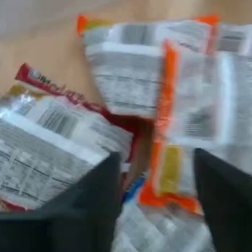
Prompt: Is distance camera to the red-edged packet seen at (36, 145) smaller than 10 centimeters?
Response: No.

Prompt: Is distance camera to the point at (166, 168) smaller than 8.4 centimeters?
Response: No.

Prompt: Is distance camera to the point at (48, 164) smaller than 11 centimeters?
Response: No.

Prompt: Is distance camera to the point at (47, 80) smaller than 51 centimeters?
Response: Yes.

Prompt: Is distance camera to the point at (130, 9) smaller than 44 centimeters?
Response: Yes.

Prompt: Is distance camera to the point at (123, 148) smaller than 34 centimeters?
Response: Yes.

